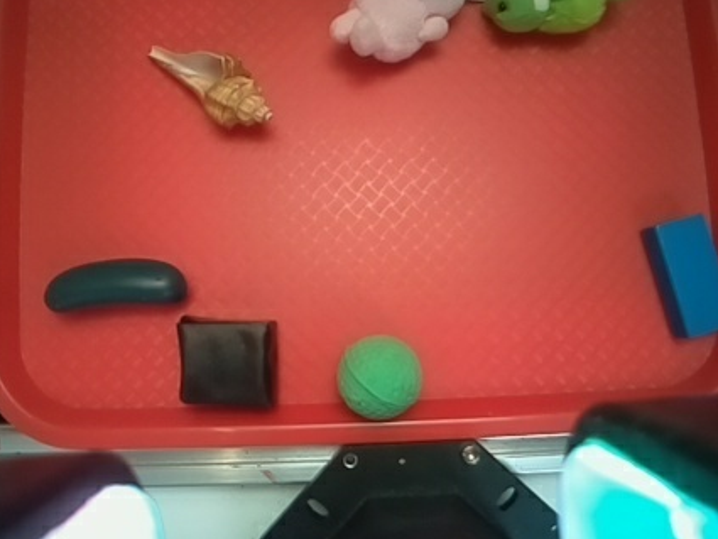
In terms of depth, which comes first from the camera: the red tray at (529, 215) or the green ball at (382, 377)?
the green ball

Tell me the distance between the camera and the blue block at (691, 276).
about 0.277 m

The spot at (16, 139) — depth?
about 0.295 m

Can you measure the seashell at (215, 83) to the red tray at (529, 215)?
about 0.173 m

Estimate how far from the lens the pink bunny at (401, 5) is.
about 0.275 m

